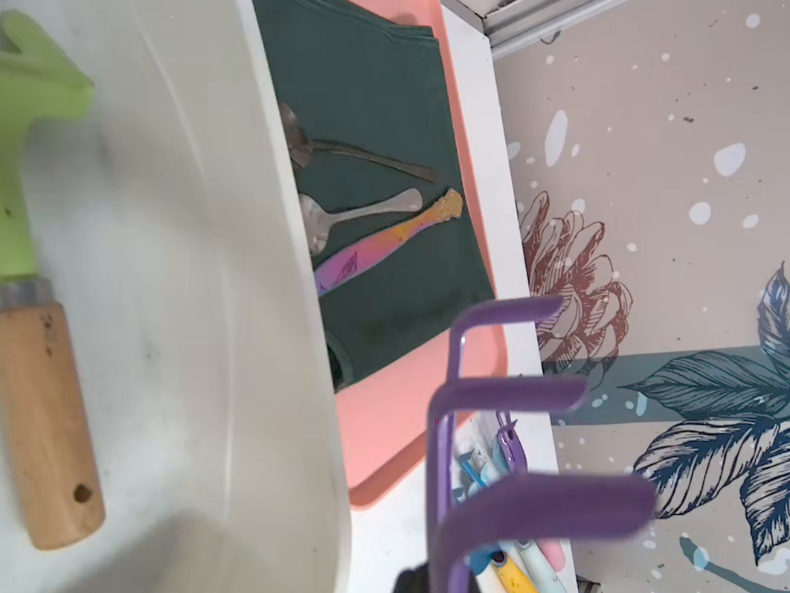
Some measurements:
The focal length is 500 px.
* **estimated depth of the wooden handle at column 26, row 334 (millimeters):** 167
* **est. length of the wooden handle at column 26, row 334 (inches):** 3.1
